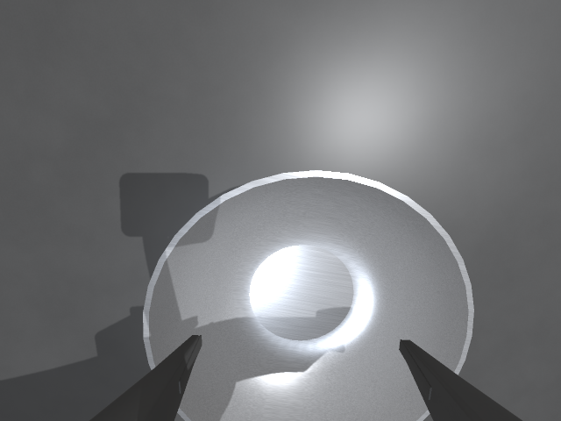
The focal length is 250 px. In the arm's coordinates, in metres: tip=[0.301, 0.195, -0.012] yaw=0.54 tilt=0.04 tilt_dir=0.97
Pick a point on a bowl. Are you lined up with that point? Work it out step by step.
Bowl: at (308, 301)
Spot straight below the gripper: (293, 297)
Gap right in the picture ~ 0.010 m
Gap up in the picture ~ -0.003 m
Picture right, in the arm's axes = (cos(yaw), sin(yaw)) = (cos(0.54), sin(0.54)) = (0.858, 0.514)
Picture up, in the arm's axes = (-sin(yaw), cos(yaw)) = (-0.514, 0.858)
Move = gap right * picture right + gap up * picture up = 0.010 * (0.858, 0.514) + (-0.003) * (-0.514, 0.858) = (0.010, 0.003) m
New position = tip + move = (0.301, 0.195) + (0.010, 0.003) = (0.311, 0.198) m
Length of the move = sqrt(0.010**2 + 0.003**2) = 0.010 m
Lined up (within 0.02 m)? 0.010 < 0.02, so yes
